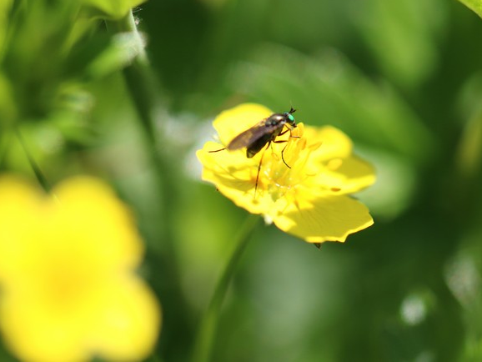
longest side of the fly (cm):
1.0
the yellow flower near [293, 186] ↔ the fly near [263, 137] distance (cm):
0.7
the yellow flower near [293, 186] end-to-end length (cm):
2.0
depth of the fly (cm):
12.8
